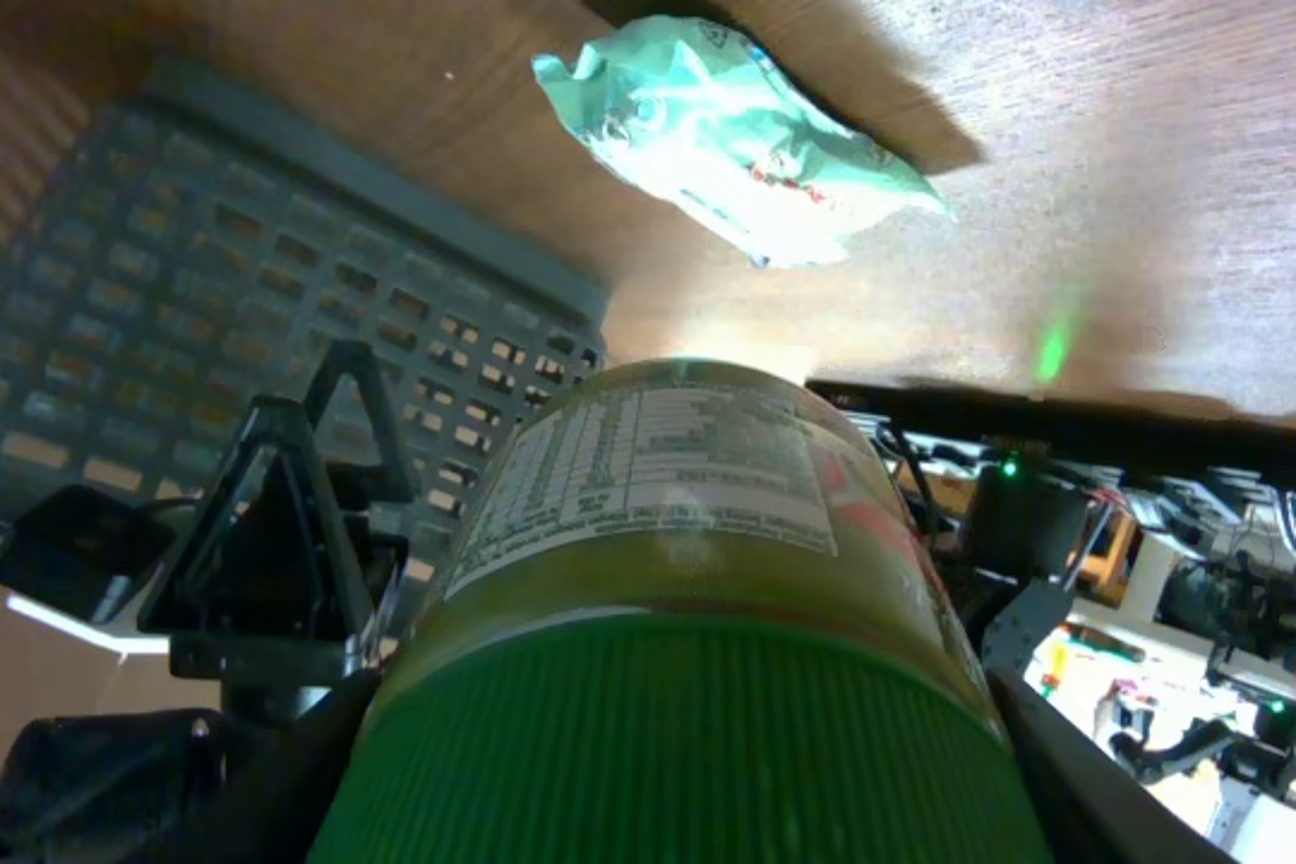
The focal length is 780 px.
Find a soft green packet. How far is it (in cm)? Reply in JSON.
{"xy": [678, 99], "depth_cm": 21.8}
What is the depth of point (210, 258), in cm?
44.9
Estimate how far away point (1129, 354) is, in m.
0.341
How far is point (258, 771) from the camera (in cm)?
8.1
